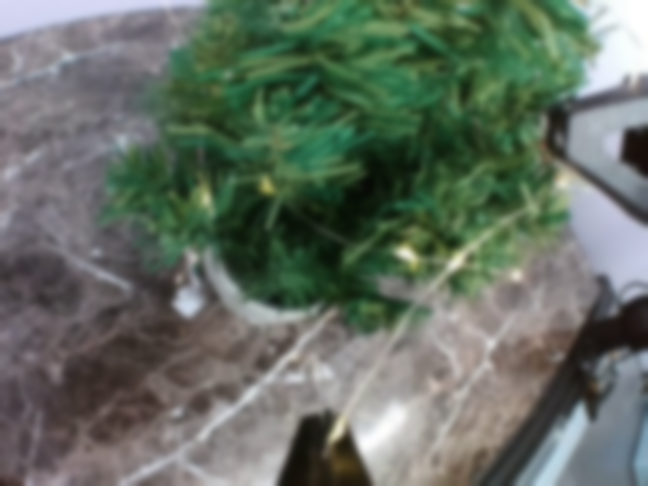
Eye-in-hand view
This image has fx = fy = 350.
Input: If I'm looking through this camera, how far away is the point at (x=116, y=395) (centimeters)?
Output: 20.6 cm
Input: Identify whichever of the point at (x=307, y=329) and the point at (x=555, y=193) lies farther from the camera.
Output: the point at (x=307, y=329)
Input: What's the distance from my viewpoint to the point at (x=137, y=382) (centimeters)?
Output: 21.7 cm
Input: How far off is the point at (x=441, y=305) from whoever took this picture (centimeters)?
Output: 35.5 cm
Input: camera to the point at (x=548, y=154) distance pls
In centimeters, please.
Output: 9.9 cm
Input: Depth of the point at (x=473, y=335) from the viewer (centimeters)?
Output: 35.6 cm
